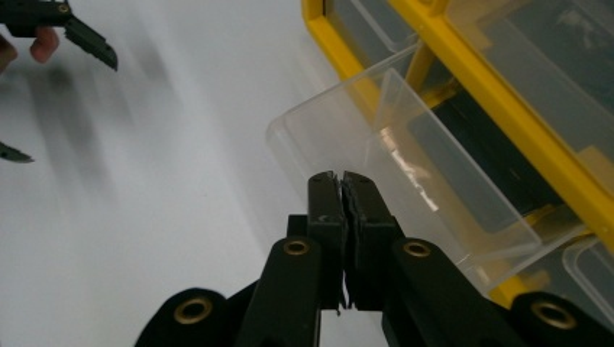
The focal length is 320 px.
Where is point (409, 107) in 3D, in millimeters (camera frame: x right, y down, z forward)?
(58, -37, 177)

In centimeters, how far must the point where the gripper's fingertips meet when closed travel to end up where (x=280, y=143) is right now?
5.4

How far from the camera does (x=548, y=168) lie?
0.134 metres

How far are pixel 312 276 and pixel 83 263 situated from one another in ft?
0.848

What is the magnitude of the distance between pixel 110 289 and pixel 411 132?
9.64 inches

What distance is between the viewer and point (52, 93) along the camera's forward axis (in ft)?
0.989

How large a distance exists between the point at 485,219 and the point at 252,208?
0.162 m

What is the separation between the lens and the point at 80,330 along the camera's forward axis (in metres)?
0.227

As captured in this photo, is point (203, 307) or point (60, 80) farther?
point (60, 80)

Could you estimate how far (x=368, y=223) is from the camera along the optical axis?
0.241 feet

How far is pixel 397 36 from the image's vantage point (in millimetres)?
184

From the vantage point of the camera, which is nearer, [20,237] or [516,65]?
[516,65]

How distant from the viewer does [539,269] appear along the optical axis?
0.191 m

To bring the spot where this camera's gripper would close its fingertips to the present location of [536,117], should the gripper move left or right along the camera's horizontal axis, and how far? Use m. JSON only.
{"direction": "right", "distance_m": 0.090}

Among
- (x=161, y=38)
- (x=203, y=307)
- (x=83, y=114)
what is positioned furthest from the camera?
(x=161, y=38)

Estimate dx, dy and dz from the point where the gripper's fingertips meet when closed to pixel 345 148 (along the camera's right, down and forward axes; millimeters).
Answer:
(24, -28, 152)

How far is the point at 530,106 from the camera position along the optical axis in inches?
5.25

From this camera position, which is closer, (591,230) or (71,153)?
(591,230)

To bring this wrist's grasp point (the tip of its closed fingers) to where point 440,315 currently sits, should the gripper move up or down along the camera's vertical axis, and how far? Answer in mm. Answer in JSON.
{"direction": "down", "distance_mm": 17}

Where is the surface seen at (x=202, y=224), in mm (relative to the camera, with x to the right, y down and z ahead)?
(-83, 41, 249)

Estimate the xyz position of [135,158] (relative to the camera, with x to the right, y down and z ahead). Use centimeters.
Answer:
(-14.9, -1.3, 27.3)

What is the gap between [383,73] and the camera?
0.177m

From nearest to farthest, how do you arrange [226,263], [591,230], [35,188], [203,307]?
[203,307] < [591,230] < [226,263] < [35,188]

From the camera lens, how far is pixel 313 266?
6.3cm

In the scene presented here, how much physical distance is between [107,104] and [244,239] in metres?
0.187

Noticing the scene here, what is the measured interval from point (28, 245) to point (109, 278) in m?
0.078

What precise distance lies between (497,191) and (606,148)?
0.041m
